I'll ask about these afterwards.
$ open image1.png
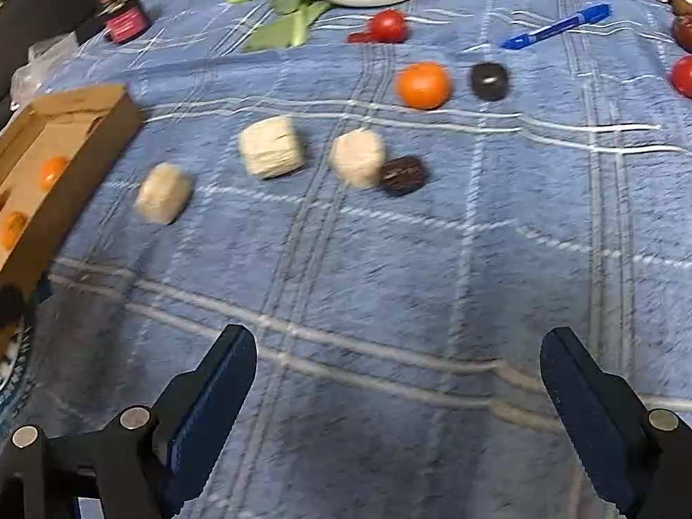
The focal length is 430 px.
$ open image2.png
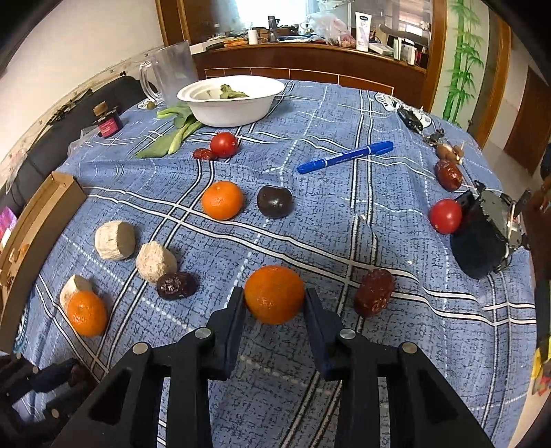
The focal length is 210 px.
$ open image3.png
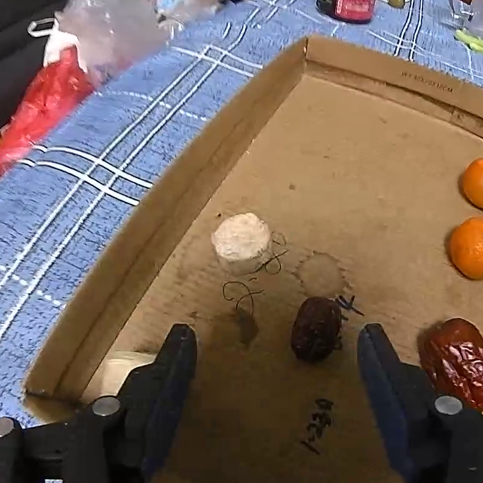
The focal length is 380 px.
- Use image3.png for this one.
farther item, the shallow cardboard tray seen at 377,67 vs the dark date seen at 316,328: the shallow cardboard tray
